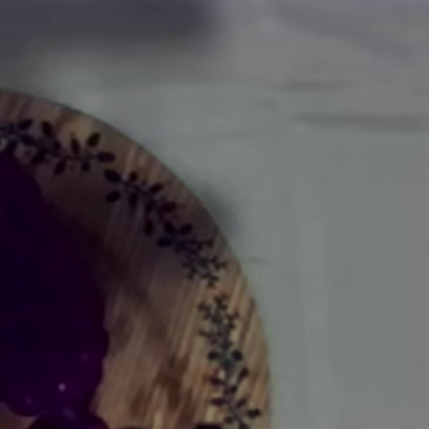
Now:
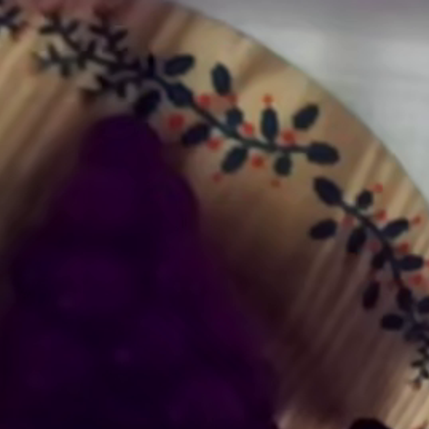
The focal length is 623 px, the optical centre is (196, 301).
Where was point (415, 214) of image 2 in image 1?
[165, 180]
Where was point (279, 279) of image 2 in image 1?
[94, 226]
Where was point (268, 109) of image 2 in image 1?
[73, 139]
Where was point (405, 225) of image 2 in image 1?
[160, 186]
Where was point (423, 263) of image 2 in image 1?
[176, 206]
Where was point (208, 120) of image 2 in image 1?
[42, 150]
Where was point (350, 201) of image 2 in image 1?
[125, 179]
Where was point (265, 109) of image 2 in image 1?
[71, 139]
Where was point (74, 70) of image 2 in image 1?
out of view
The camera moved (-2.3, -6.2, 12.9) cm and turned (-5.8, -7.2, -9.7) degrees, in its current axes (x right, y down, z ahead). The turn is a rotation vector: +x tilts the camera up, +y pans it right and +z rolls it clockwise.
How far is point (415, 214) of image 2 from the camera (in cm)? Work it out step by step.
In image 1: (165, 180)
Lens distortion: too large to triangulate
Estimated depth: about 15.4 cm
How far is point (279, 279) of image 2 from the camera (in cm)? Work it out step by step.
In image 1: (94, 226)
Lens distortion: small
Corrected for the turn = (94, 226) rotated by (5.8, 7.2, 9.7) degrees = (191, 153)
Parallax in y = 153 - 279 = -126 px
Pixels from centre = 153 - 301 = -148 px
Depth = (focal length * move down - pixels from centre * move ahead) / parallax = (623 * (-6.2) - (-148) * 12.9) / (-126) = (-3862.6 - (-1909.2)) / (-126) = -1953.4 / (-126) = 15.5 cm
